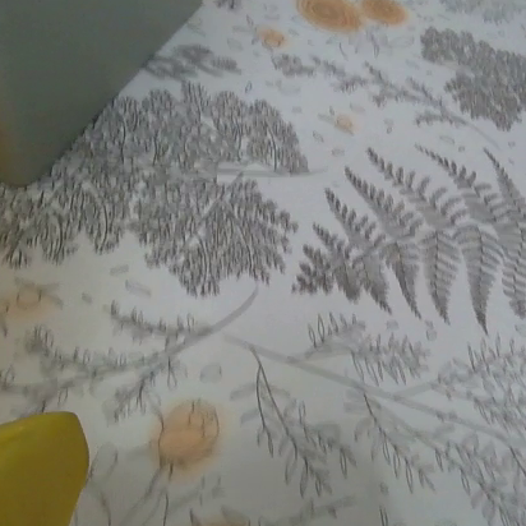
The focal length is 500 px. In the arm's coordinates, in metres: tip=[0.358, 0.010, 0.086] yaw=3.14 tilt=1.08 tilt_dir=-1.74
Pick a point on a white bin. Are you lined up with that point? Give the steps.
White bin: pixel (26, 49)
Going straight down, the gripper lands at: (263, 495)
Offset right in the image ≈ -0.084 m
Offset up in the image ≈ 0.101 m
Image right, in the arm's axes = (cos(yaw), sin(yaw)) = (cos(3.14), sin(3.14)) = (-1.000, 0.002)
Image up, in the arm's axes = (-sin(yaw), cos(yaw)) = (-0.002, -1.000)
Move = offset right * image right + offset up * image up = -0.084 * (-1.000, 0.002) + 0.101 * (-0.002, -1.000) = (0.084, -0.101) m
Target = tip + move = (0.358, 0.010) + (0.084, -0.101) = (0.442, -0.091) m
Distance to move = sqrt(0.084^2 + (-0.101)^2) = 0.131 m
Lined up (within 0.02 m)? 0.131 >= 0.02, so no
